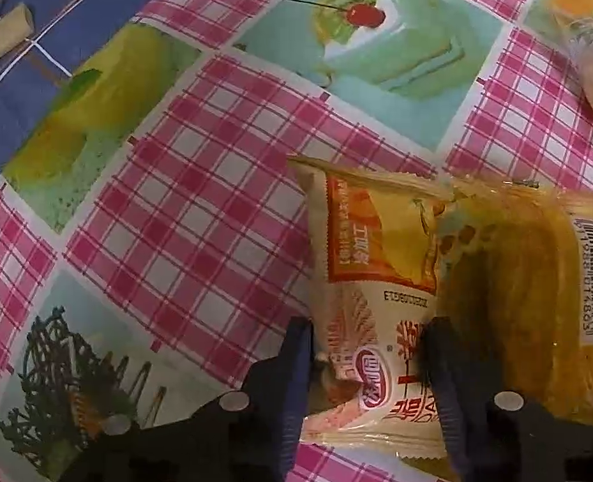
Question: Where along the depth axis is the cream roll packet at [381, 300], counting from the camera?
a: 1.0 inches
b: 4.2 inches
c: 2.1 inches
Answer: b

Question: For this image, determine the depth of the point at [502, 53].
a: 1.9 inches
b: 3.6 inches
c: 6.8 inches
Answer: c

Question: If I'm looking through this camera, how far away is the point at [547, 50]?
a: 6.9 inches
b: 3.2 inches
c: 1.5 inches
Answer: a

